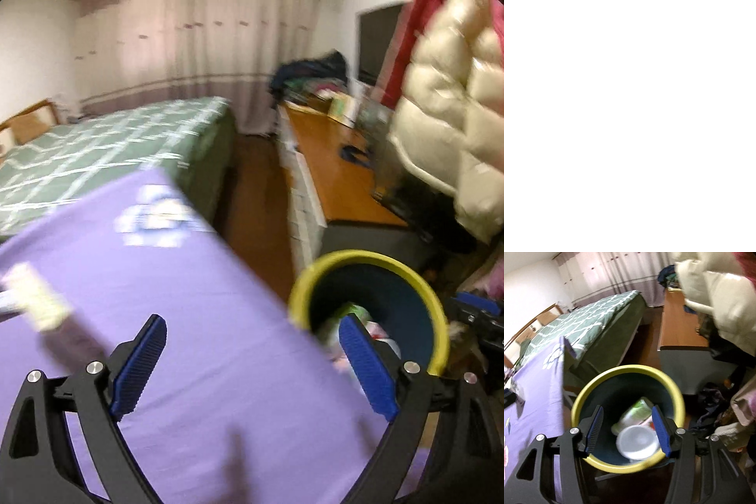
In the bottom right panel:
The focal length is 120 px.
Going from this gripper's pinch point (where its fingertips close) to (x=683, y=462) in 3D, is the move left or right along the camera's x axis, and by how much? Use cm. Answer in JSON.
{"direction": "right", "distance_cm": 3.1}

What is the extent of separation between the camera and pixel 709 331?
1.324 feet

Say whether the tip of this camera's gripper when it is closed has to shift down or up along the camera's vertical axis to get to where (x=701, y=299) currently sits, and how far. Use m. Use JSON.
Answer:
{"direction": "up", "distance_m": 0.205}

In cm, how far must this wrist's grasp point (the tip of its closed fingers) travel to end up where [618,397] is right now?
20.1

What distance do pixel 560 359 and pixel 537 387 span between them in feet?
0.385

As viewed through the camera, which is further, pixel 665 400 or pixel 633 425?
pixel 633 425

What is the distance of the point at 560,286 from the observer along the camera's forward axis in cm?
213.6

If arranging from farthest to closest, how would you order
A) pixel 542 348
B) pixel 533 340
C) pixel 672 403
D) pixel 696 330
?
pixel 533 340 → pixel 542 348 → pixel 696 330 → pixel 672 403

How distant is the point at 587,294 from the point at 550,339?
2081mm

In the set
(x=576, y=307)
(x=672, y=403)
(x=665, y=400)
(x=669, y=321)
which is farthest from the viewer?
(x=576, y=307)

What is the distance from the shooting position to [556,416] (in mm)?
193

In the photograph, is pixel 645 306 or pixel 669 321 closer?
pixel 669 321

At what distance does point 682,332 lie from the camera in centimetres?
52.9

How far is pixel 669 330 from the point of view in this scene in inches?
22.47

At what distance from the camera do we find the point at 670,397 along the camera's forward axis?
22.3cm

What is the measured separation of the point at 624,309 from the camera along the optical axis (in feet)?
3.863

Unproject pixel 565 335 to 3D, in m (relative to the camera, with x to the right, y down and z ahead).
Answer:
(-0.674, -0.451, 1.068)

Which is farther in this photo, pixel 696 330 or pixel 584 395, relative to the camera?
pixel 696 330

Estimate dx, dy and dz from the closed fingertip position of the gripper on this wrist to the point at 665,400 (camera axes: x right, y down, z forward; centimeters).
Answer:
(8.1, 1.2, 12.8)

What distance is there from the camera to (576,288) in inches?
91.80

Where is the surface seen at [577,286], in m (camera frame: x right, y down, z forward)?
(-1.389, -2.487, 2.269)

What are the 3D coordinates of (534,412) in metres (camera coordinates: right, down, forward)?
(-0.233, 0.083, 0.214)

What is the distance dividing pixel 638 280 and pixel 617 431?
2.828m

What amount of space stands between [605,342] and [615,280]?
7.646 feet

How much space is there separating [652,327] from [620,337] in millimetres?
1004

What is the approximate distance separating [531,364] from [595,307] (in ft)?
4.856

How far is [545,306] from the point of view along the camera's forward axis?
1973mm
